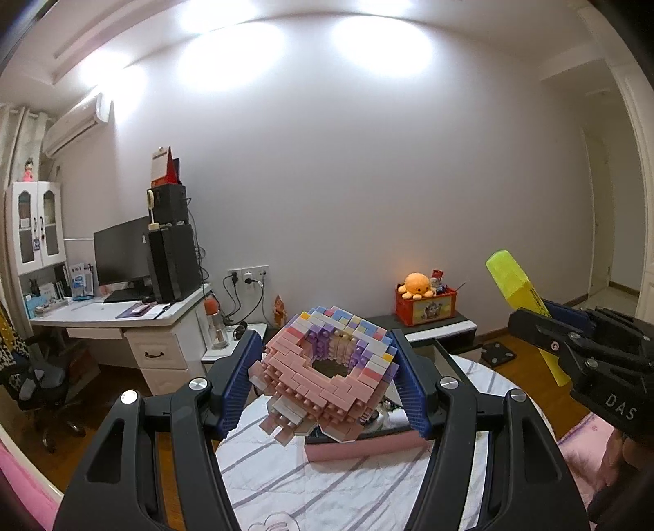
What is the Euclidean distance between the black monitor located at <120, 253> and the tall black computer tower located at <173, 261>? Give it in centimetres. 52.8 centimetres
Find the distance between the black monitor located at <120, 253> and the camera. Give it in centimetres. 117.2 centimetres
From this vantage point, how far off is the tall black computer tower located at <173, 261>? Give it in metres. 1.057 metres
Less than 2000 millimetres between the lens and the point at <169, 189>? Yep
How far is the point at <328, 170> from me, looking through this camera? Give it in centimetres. 132.9 centimetres
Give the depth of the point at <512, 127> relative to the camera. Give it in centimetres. 131.1 centimetres
